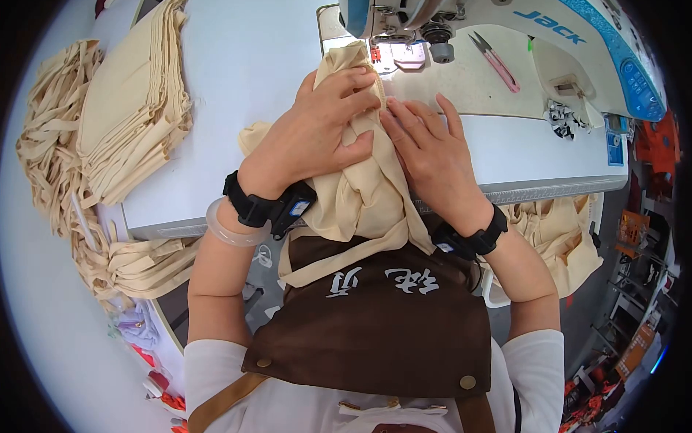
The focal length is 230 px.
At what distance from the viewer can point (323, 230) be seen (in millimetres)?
254

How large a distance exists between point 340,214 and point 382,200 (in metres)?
0.05

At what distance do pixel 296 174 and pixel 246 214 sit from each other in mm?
62

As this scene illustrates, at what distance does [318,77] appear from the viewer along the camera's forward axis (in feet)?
0.69

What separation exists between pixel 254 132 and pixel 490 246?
301 millimetres

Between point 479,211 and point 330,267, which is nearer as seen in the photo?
point 479,211

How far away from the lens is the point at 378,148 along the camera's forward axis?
0.23m

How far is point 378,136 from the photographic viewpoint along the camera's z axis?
231mm

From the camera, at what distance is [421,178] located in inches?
8.33

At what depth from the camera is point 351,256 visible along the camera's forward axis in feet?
0.92

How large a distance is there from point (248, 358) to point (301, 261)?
280 mm

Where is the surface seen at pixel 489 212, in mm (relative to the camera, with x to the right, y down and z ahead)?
(163, -4, 219)

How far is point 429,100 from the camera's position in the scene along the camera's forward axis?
0.778ft

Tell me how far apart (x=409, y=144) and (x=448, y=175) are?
0.167 ft

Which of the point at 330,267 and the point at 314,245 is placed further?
the point at 314,245

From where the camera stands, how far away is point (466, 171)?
211 mm

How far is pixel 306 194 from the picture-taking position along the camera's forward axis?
244mm

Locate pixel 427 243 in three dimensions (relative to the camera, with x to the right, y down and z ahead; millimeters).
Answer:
(109, 36, 290)

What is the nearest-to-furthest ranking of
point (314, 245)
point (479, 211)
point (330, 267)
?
point (479, 211)
point (330, 267)
point (314, 245)

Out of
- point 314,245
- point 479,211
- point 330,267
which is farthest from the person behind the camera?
point 314,245

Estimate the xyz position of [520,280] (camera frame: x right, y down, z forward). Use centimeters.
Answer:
(23.0, 8.5, 22.3)

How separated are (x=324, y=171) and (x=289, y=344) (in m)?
0.17
